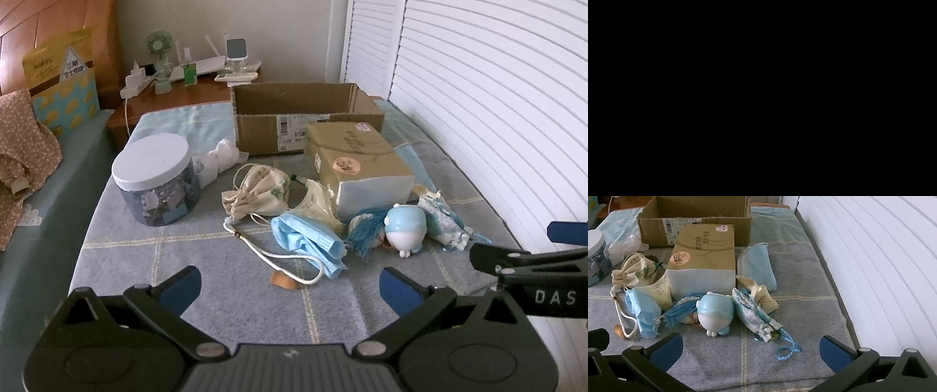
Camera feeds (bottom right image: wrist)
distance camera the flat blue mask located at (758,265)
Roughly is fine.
Its depth is about 33 cm.

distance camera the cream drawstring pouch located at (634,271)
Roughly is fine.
Its depth is about 31 cm.

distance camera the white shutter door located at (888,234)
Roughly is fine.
Its depth is about 22 cm.

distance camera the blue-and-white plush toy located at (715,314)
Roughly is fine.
Its depth is about 25 cm.

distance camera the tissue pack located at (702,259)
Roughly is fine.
Its depth is about 29 cm.

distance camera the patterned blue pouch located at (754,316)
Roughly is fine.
Its depth is about 25 cm.

